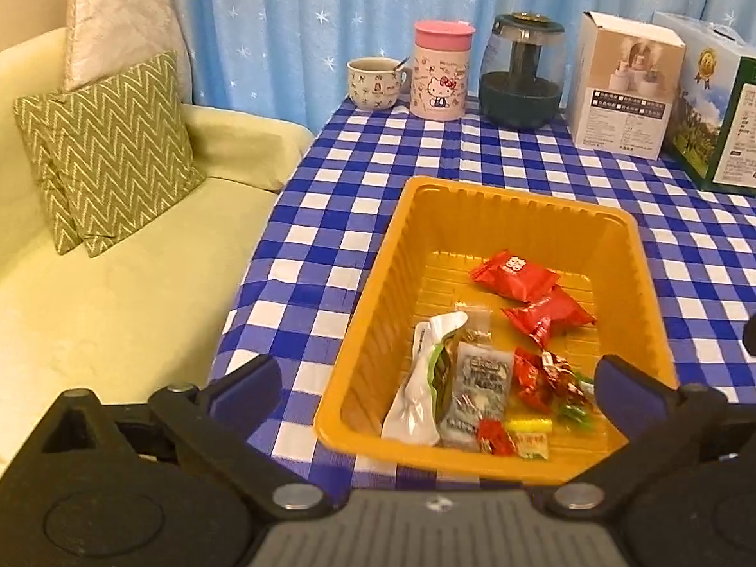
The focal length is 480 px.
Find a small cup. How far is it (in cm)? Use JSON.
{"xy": [378, 81], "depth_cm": 68.5}
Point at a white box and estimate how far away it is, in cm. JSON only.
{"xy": [628, 63], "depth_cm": 59.2}
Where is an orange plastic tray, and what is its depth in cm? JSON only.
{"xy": [446, 226], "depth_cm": 45.0}
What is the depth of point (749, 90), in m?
0.51
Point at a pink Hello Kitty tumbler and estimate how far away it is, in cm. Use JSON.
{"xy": [442, 46], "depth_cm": 64.9}
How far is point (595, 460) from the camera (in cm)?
29.8
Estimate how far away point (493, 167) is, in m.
0.60
